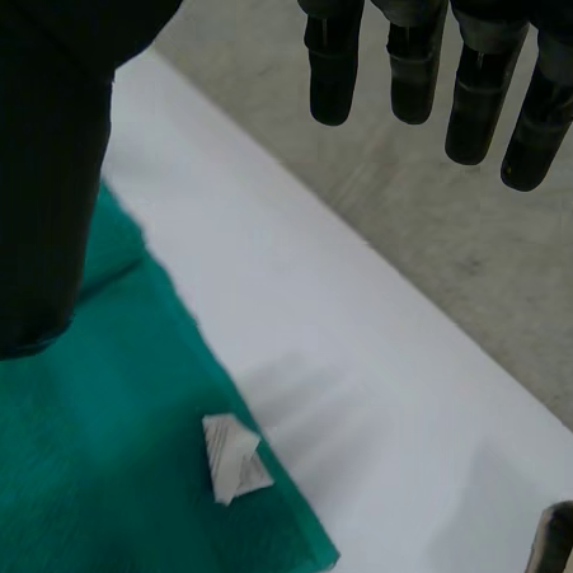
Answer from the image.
Quick question, how long is the small white tag at pixel x=239, y=473? Roughly is fine. Don't use digits.
Forty-seven millimetres.
Give me the depth of the small white tag at pixel x=239, y=473. Roughly is fine. Don't use digits.
Two hundred seventy-one millimetres.
